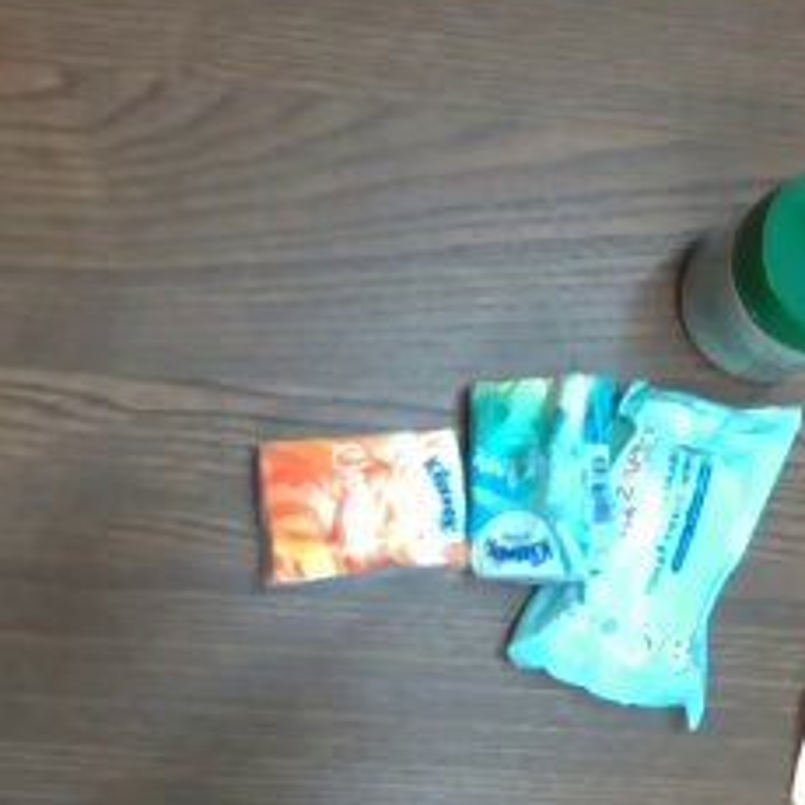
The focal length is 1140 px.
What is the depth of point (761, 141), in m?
0.493
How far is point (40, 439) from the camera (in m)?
0.429
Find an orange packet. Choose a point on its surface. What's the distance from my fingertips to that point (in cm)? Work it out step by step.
Where the fingertips would meet: pixel (436, 762), depth ≈ 9.5 cm
Orange packet: pixel (362, 495), depth ≈ 41.2 cm
Forward = object depth - fingertip depth = 41.2 - 9.5 = 31.7 cm
Right of the fingertips ≈ -3.0 cm
Down from the fingertips ≈ 1.5 cm
Total distance = √(forward² + right² + down²) = √(31.7² + (-3.0)² + 1.5²) = 31.9 cm
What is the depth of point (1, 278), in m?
0.436
